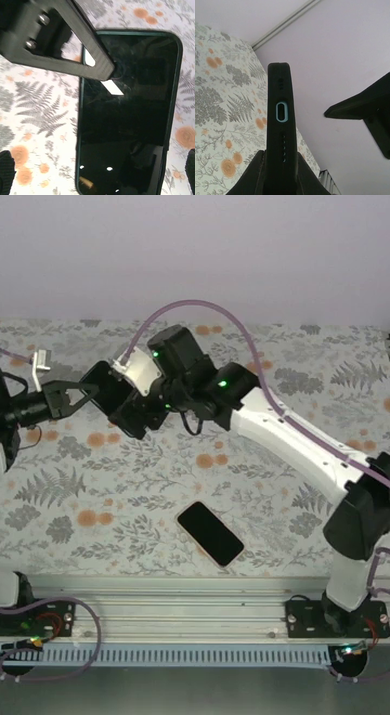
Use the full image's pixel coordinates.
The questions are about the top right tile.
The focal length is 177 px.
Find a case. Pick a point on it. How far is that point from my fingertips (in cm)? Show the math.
Where the fingertips would meet: at (279, 160), depth ≈ 9.5 cm
Case: at (280, 122), depth ≈ 7.3 cm
Forward = object depth − fingertip depth = 7.3 − 9.5 = -2.2 cm
Right of the fingertips ≈ 0.0 cm
Down from the fingertips ≈ -2.4 cm
Straight-line distance = √(forward² + right² + down²) = √((-2.2)² + 0.0² + (-2.4)²) = 3.3 cm
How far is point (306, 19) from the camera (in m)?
0.833
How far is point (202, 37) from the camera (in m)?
0.552
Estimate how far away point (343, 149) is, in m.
0.832
